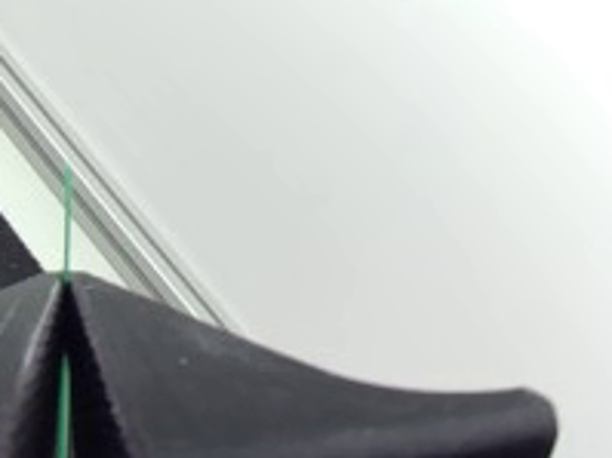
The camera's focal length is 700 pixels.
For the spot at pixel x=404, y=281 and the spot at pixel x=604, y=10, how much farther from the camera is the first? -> Around 0.124 m
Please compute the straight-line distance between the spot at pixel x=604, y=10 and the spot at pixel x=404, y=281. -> Around 0.265 m
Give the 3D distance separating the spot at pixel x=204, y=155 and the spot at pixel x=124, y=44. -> Around 0.127 m
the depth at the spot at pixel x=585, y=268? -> Around 0.527 m
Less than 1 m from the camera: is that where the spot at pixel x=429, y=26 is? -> Yes
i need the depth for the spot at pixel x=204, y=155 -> Around 0.616 m
